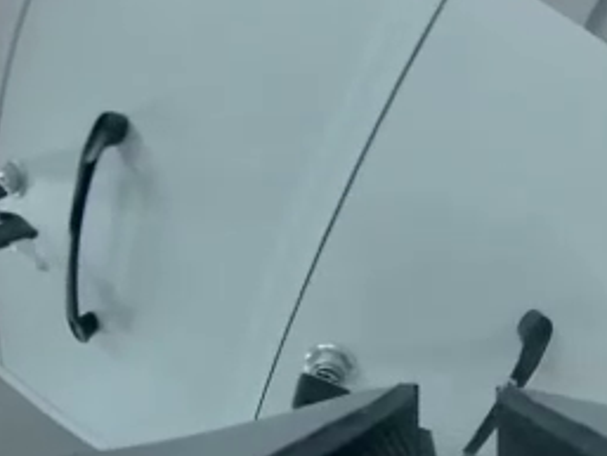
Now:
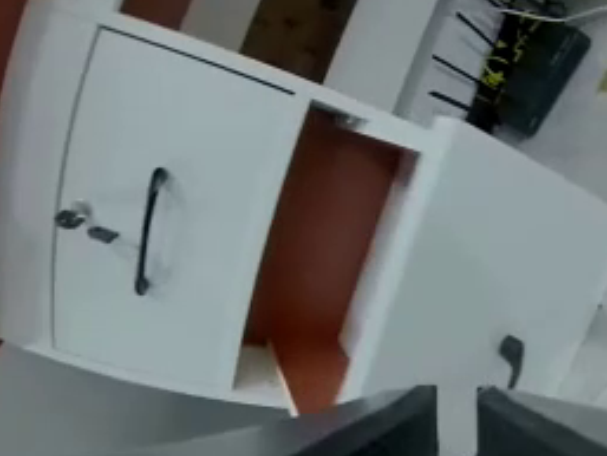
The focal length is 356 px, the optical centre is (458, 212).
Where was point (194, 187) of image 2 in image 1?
[178, 156]
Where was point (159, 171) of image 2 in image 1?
[108, 120]
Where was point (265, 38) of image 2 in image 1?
hidden
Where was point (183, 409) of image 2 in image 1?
hidden
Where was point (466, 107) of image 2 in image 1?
out of view
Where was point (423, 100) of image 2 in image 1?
hidden
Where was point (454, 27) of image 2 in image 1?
out of view
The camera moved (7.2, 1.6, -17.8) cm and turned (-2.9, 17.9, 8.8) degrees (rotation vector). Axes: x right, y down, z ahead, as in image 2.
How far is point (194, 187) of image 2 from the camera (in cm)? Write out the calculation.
Same point in image 1: (178, 156)
Lens distortion: too large to triangulate
Depth ~ 25.3 cm
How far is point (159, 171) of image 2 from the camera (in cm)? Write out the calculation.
Same point in image 1: (108, 120)
Lens distortion: too large to triangulate
Depth ~ 23.2 cm
